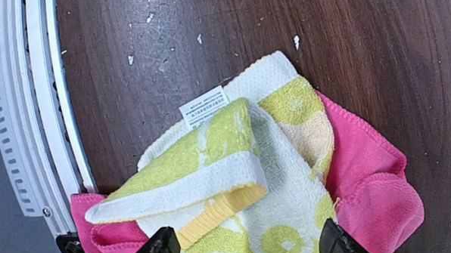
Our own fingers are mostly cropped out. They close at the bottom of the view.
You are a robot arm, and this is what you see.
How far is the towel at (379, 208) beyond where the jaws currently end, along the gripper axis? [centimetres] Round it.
5 cm

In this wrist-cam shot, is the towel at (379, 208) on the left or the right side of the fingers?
Right

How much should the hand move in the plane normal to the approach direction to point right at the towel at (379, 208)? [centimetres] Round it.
9 cm to the right, 4 cm down

